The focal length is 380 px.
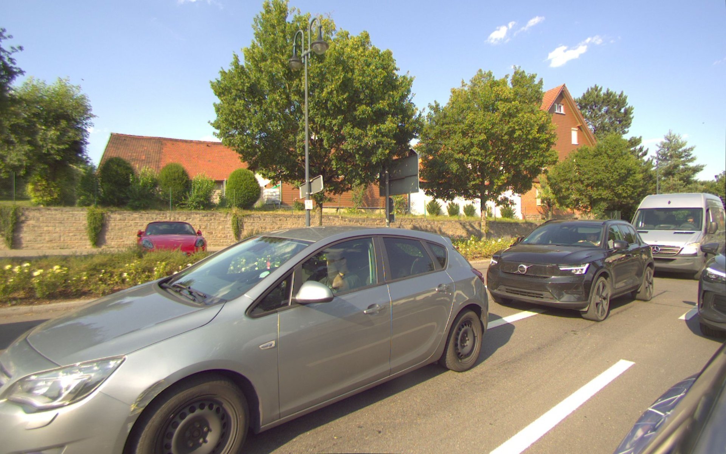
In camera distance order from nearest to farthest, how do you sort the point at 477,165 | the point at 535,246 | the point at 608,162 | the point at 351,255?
the point at 351,255 < the point at 535,246 < the point at 477,165 < the point at 608,162

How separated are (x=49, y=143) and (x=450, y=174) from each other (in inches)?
711

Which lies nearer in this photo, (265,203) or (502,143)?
(502,143)

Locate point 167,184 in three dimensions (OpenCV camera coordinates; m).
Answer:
(-10.66, -2.07, 20.99)

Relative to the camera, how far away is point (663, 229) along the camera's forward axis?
11.3m

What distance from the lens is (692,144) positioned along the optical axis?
1609 inches

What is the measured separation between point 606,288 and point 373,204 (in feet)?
75.2

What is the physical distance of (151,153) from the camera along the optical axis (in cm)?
3806

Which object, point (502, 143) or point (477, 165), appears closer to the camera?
point (477, 165)

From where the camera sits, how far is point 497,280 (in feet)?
21.3

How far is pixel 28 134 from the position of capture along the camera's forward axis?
16819 millimetres

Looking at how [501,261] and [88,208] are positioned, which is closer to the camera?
[501,261]

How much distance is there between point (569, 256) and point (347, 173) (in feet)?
28.3

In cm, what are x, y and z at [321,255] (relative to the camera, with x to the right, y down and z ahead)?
(-29, 25, 298)

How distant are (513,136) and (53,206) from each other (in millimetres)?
22795

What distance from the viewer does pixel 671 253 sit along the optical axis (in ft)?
35.2

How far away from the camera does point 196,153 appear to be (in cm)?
4048

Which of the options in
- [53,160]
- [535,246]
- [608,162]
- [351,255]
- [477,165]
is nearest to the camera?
[351,255]

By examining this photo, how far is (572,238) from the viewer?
804 centimetres

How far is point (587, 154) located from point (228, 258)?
2616 centimetres

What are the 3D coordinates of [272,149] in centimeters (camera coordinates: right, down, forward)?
(-285, -235, 1245)

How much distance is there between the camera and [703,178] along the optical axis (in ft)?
132

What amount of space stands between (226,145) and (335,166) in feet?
13.9
